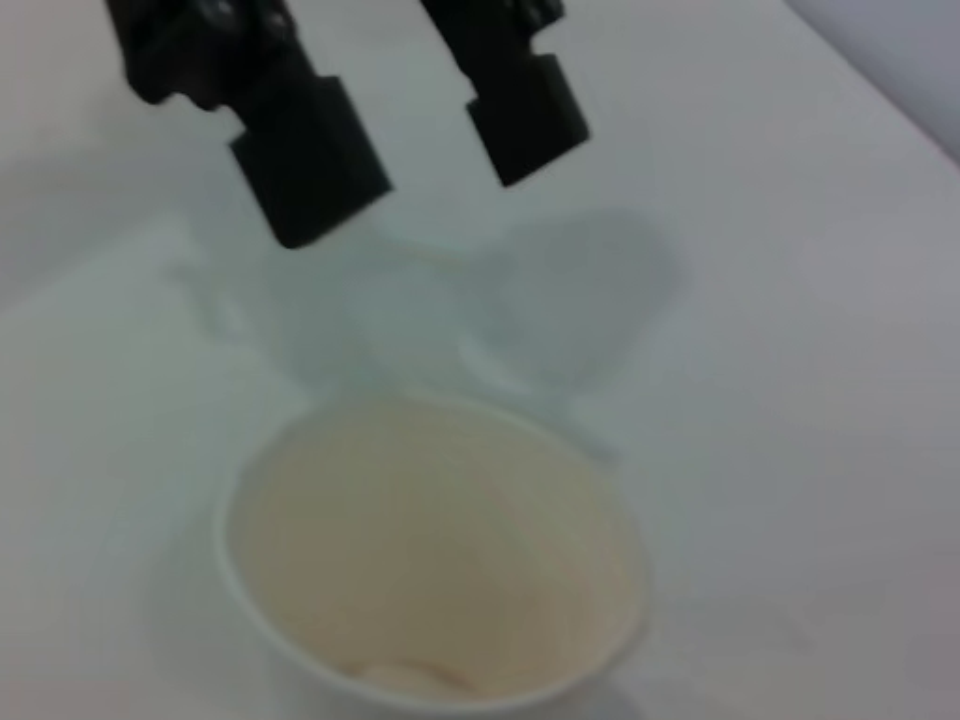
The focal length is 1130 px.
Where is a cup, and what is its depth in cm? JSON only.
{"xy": [433, 565], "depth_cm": 24.8}
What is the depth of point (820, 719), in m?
0.28
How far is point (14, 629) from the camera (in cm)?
28.0
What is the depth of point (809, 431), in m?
0.35
